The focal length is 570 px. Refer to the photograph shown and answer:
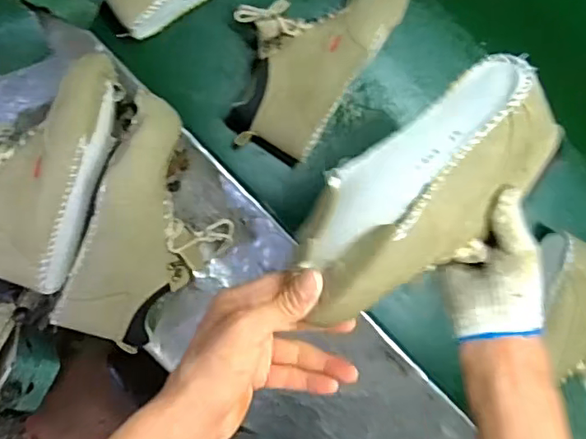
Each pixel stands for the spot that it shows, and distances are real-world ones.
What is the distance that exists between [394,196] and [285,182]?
1.104 ft

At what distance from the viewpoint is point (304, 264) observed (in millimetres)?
457

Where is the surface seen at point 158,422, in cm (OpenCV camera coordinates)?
(-8.4, 12.6, 37.2)

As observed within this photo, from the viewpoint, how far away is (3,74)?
67.4cm

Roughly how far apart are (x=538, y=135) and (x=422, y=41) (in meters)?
0.344

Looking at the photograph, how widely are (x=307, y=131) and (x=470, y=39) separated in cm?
28.3

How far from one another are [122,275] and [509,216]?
0.411 meters

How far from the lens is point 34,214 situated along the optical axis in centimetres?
61.5

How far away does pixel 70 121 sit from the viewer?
599 mm

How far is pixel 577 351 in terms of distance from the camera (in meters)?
0.724

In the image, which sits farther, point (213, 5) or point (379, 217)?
point (213, 5)

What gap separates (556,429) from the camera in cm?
45.5

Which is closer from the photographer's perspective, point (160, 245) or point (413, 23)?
point (160, 245)

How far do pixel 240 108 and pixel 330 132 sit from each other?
0.440 ft

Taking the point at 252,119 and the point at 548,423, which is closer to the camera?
the point at 548,423

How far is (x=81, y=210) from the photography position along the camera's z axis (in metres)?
0.651

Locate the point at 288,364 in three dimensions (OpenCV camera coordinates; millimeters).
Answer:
(-3, 113, 462)

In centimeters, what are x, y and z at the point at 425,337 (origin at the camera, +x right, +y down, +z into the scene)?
(18.5, 16.0, 79.8)

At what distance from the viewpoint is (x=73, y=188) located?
62.2 cm

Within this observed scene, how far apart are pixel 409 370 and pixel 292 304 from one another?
1.280 feet

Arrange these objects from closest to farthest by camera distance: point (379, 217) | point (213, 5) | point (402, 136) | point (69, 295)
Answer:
point (379, 217) < point (402, 136) < point (69, 295) < point (213, 5)

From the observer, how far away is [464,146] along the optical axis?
440mm

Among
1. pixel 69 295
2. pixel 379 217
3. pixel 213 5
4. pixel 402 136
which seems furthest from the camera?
pixel 213 5
